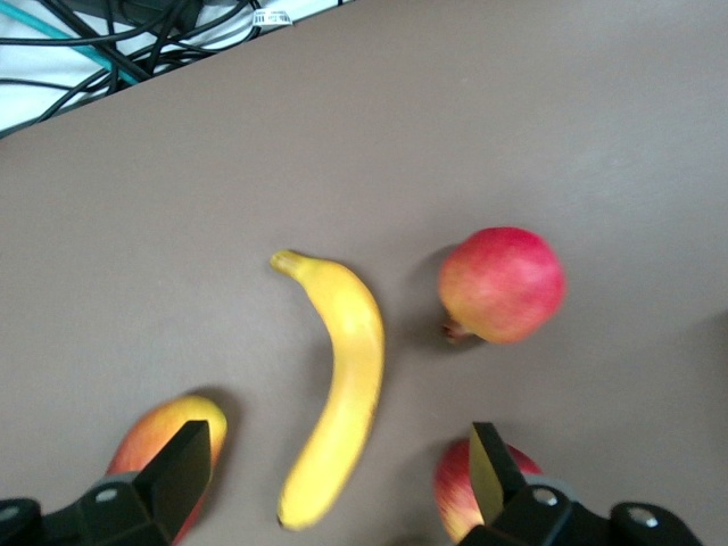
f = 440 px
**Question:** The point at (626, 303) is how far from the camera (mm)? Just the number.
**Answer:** 331

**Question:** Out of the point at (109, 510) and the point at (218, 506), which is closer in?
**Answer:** point at (109, 510)

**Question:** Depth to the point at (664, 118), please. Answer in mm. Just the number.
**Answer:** 336

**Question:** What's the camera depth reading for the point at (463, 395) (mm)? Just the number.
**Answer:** 327

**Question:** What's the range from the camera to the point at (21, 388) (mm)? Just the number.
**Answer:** 322

